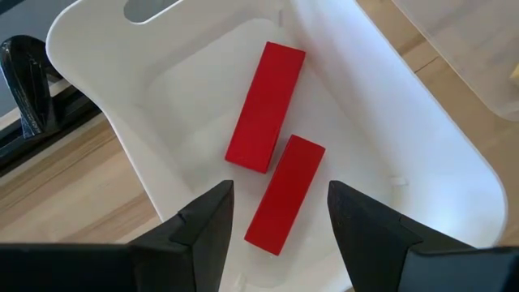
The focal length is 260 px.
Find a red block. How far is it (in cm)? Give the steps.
Location: (271, 90)
Opposite edges: (245, 166), (285, 46)
Size in the image = sqrt((285 - 245)^2 + (166 - 46)^2) = 126 px
Actual size: about 9.1 cm
Distance = focal length * actual size / size in the image = 260 * 9.1 / 126 = 18.8 cm
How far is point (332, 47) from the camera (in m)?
0.160
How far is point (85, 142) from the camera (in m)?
0.209
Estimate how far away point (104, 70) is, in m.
0.158
